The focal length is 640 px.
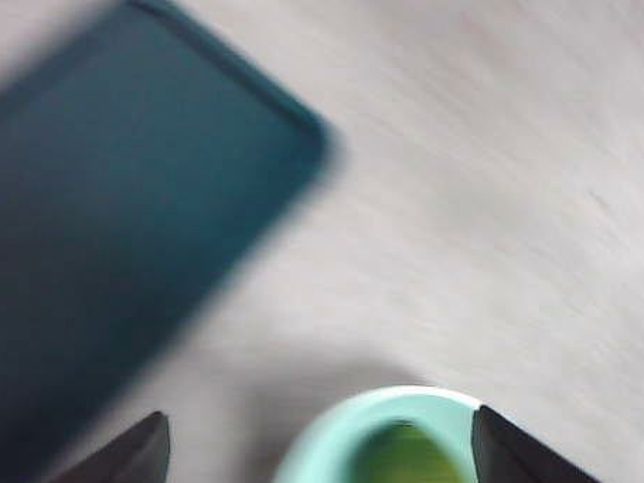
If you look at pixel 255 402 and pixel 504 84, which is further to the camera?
pixel 504 84

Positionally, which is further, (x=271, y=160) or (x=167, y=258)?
(x=271, y=160)

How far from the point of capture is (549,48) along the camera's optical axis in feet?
1.411

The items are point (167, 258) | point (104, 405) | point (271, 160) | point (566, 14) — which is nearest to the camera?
point (104, 405)

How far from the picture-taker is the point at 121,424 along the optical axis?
296mm

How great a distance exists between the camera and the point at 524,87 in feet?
1.360

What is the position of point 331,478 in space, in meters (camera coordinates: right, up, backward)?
(0.005, -0.112, -0.299)

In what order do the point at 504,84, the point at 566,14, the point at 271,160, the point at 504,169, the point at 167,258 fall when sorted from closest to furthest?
the point at 167,258
the point at 271,160
the point at 504,169
the point at 504,84
the point at 566,14

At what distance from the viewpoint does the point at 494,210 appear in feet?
1.231

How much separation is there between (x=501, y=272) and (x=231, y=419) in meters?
0.169

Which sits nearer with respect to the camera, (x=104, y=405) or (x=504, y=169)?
(x=104, y=405)

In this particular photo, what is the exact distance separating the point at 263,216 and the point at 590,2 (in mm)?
284

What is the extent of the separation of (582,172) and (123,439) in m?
0.355

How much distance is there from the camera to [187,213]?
34.1 cm

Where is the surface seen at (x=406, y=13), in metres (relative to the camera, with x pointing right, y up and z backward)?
(0.055, 0.146, -0.422)

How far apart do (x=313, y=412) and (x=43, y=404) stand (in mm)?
125

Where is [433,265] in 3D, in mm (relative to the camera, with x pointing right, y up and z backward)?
(62, -13, -355)

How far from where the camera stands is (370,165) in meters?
0.374

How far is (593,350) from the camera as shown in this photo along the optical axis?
350 mm

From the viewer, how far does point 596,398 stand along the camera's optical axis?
339 mm

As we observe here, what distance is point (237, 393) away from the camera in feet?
1.020

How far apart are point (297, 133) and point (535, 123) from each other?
15.1 centimetres

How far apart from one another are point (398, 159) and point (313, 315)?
0.359 feet
